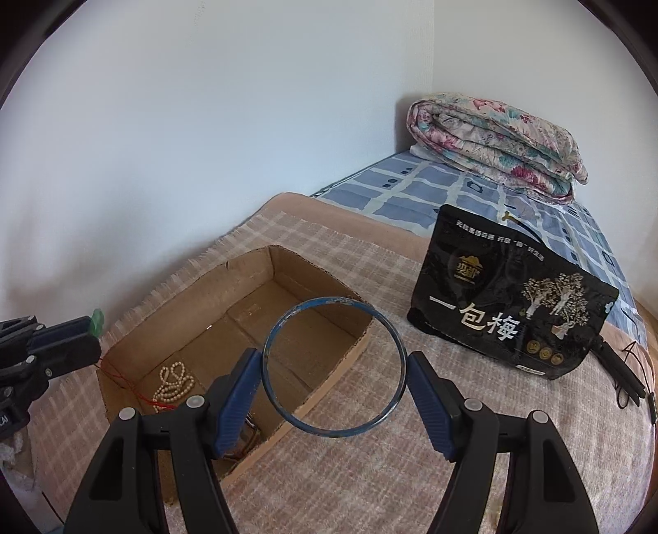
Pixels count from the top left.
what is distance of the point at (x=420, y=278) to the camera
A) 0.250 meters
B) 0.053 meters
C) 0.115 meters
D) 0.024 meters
A)
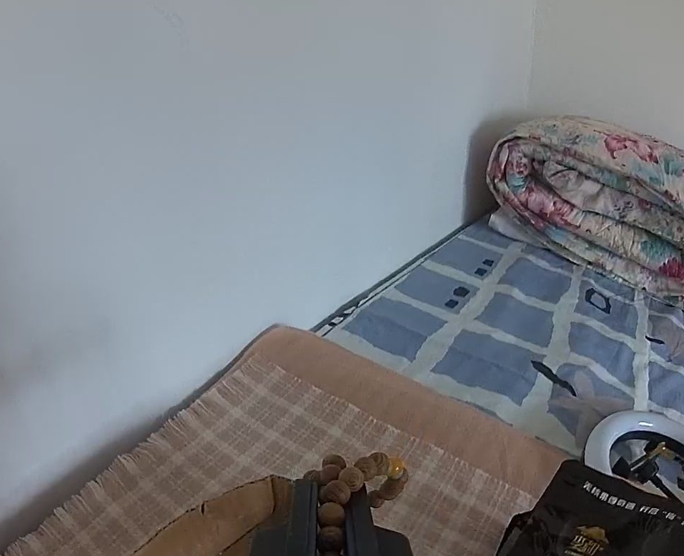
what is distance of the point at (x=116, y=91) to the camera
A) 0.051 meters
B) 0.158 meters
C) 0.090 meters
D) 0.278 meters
D)
